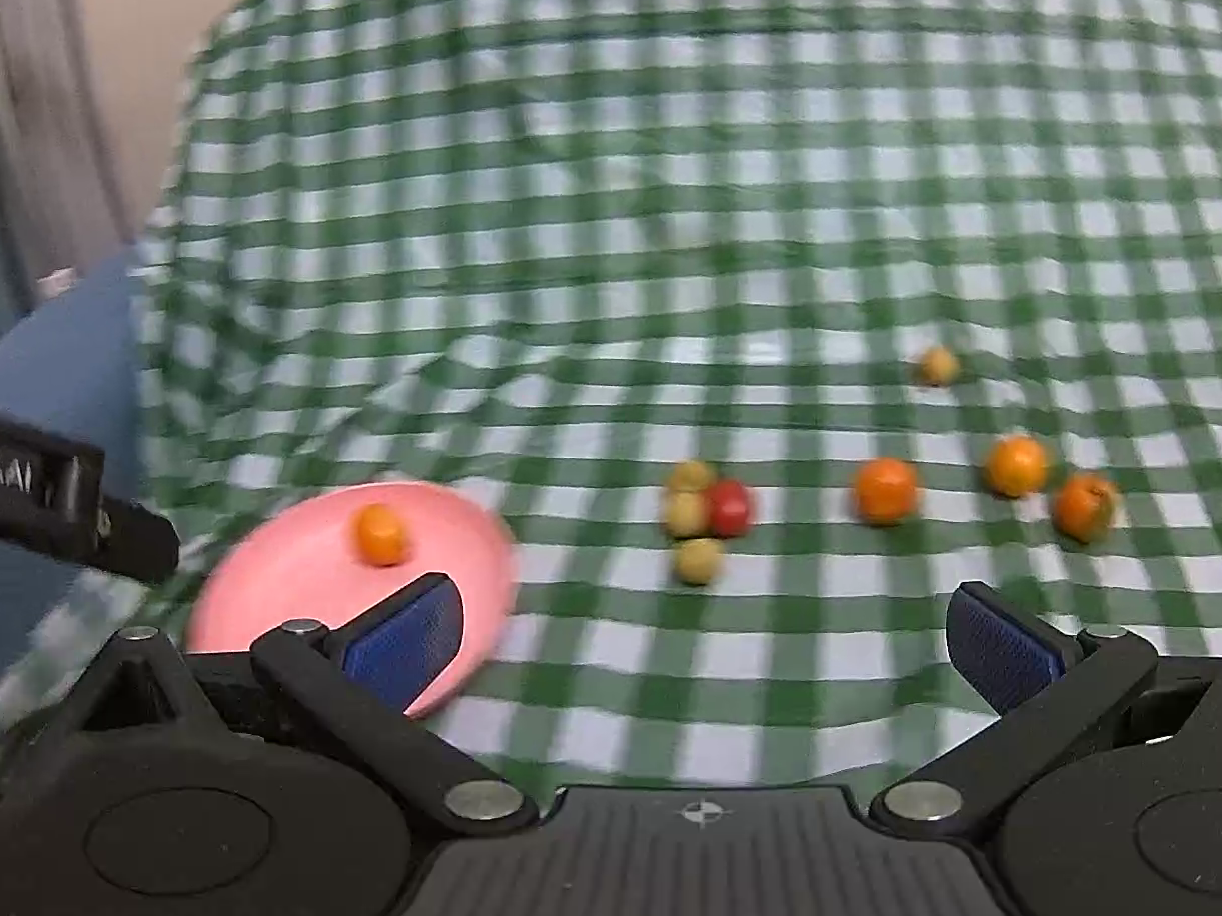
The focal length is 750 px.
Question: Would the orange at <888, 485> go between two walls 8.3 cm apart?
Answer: yep

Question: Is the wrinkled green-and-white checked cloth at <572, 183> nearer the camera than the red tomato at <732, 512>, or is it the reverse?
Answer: red tomato

